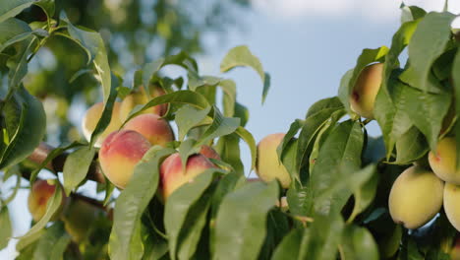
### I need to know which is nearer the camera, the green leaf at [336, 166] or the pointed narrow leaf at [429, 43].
The pointed narrow leaf

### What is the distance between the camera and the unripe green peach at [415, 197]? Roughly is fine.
83 cm

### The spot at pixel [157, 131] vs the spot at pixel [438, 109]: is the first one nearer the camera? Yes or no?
No

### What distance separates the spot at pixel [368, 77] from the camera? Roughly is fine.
85 cm

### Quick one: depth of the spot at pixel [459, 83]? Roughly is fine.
68 cm

